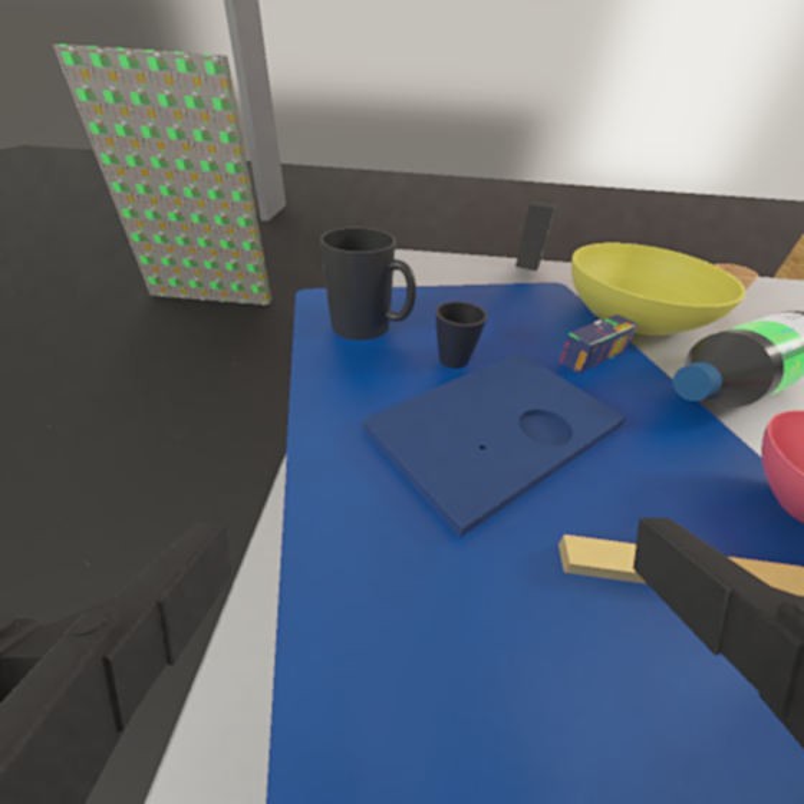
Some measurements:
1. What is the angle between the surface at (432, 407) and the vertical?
about 90 degrees
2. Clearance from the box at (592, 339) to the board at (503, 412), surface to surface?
about 1.3 inches
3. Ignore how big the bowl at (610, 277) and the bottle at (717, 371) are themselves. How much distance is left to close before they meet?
about 0.9 inches
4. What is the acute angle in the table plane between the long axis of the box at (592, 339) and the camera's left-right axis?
about 34 degrees
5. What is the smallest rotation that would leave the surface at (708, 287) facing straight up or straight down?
about 64 degrees
